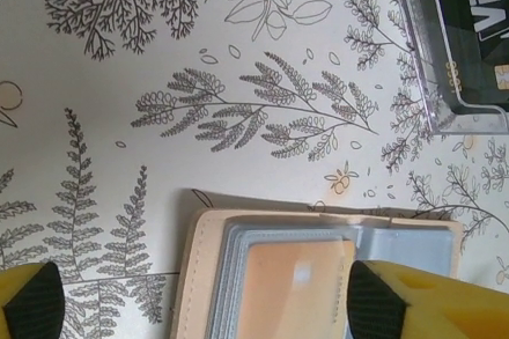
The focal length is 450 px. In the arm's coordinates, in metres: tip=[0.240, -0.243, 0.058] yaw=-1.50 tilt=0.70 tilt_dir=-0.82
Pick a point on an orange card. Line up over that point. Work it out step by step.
Orange card: at (285, 318)
Where the gripper would land: (119, 232)
Offset right in the image ≈ 0.055 m
Offset up in the image ≈ -0.036 m
Image right, in the arm's axes = (cos(yaw), sin(yaw)) = (cos(-1.50), sin(-1.50)) = (0.071, -0.997)
Image up, in the arm's axes = (-sin(yaw), cos(yaw)) = (0.997, 0.071)
Move = offset right · image right + offset up · image up = 0.055 · (0.071, -0.997) + (-0.036) · (0.997, 0.071) = (-0.032, -0.057) m
Goal = tip + move = (0.240, -0.243) + (-0.032, -0.057) = (0.208, -0.300) m
Distance to move = √((-0.032)² + (-0.057)²) = 0.065 m
Lined up to begin with (within 0.02 m)? 0.065 ≥ 0.02, so no
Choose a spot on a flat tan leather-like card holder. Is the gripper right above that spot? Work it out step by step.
Flat tan leather-like card holder: at (285, 226)
Where the gripper would land: (119, 232)
Offset right in the image ≈ 0.056 m
Offset up in the image ≈ -0.005 m
Image right, in the arm's axes = (cos(yaw), sin(yaw)) = (cos(-1.50), sin(-1.50)) = (0.071, -0.997)
Image up, in the arm's axes = (-sin(yaw), cos(yaw)) = (0.997, 0.071)
Move = offset right · image right + offset up · image up = 0.056 · (0.071, -0.997) + (-0.005) · (0.997, 0.071) = (-0.001, -0.056) m
Goal = tip + move = (0.240, -0.243) + (-0.001, -0.056) = (0.239, -0.299) m
Distance to move = √((-0.001)² + (-0.056)²) = 0.056 m
Lined up (within 0.02 m)? 0.056 ≥ 0.02, so no
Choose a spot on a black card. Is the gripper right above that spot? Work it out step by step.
Black card: at (486, 1)
Where the gripper would land: (119, 232)
Offset right in the image ≈ 0.144 m
Offset up in the image ≈ 0.077 m
Image right, in the arm's axes = (cos(yaw), sin(yaw)) = (cos(-1.50), sin(-1.50)) = (0.071, -0.997)
Image up, in the arm's axes = (-sin(yaw), cos(yaw)) = (0.997, 0.071)
Move = offset right · image right + offset up · image up = 0.144 · (0.071, -0.997) + 0.077 · (0.997, 0.071) = (0.087, -0.138) m
Goal = tip + move = (0.240, -0.243) + (0.087, -0.138) = (0.327, -0.381) m
Distance to move = √(0.087² + (-0.138)²) = 0.163 m
Lined up (within 0.02 m)? 0.163 ≥ 0.02, so no
